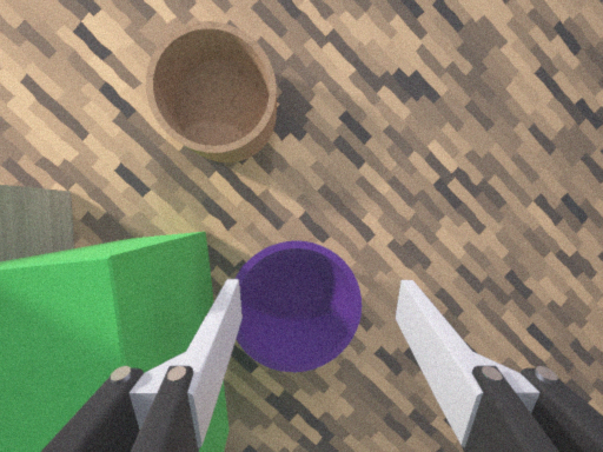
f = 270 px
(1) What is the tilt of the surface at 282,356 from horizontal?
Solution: approx. 73 deg
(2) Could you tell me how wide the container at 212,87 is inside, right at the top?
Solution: approx. 0.066 meters
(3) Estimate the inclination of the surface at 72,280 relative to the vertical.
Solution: approx. 90 deg
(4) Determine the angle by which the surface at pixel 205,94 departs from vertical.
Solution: approx. 90 deg
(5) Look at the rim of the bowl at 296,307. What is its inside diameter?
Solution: approx. 0.073 meters
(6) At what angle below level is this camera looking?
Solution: approx. 85 deg
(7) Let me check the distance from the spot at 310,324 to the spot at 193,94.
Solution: approx. 0.180 meters
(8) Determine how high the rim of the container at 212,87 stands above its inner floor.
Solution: approx. 0.030 meters
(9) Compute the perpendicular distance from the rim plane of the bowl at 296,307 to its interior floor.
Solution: approx. 0.032 meters
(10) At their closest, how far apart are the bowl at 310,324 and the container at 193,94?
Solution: approx. 0.061 meters
